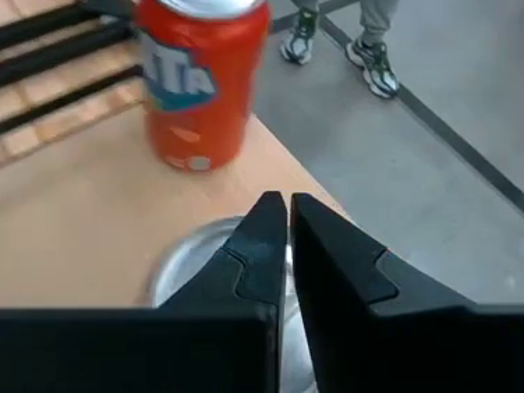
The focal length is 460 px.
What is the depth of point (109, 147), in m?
0.290
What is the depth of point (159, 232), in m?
0.261
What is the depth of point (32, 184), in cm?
26.7
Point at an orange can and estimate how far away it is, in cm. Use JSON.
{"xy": [202, 11], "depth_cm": 19.5}
